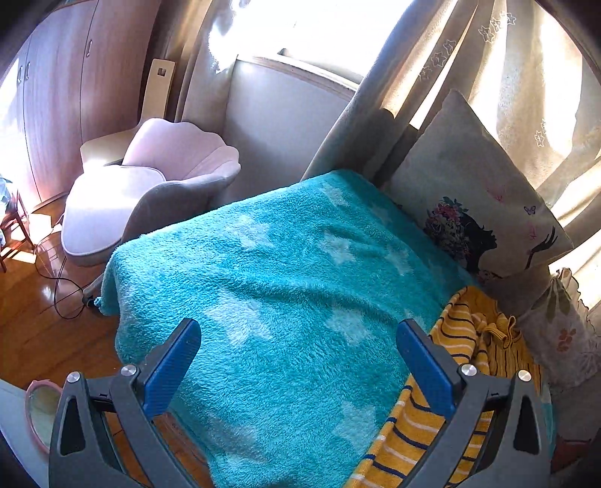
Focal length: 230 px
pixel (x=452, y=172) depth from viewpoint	0.316 m.
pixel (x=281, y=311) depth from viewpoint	0.214 m.
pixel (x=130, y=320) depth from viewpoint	0.161 m.
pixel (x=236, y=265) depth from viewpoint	0.229 m.
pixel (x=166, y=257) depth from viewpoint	0.203 m.
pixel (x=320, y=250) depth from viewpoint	0.287 m.
